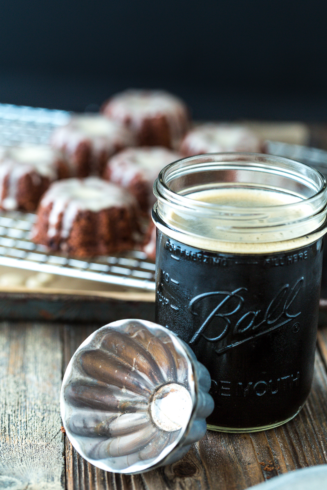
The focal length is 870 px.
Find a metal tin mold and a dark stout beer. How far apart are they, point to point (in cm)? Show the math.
Metal tin mold: pixel (134, 397), depth ≈ 42.3 cm
Dark stout beer: pixel (244, 326), depth ≈ 40.9 cm
Gap across the image ≈ 6.3 cm
Depth gap = 42.3 - 40.9 = 1.4 cm
Straight-line distance = √(gap across the image² + depth gap²) = √(6.3² + 1.4²) = 6.5 cm
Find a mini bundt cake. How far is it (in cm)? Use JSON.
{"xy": [86, 218], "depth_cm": 61.6}
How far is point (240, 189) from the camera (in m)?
0.447
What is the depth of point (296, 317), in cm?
41.6
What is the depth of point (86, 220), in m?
0.616
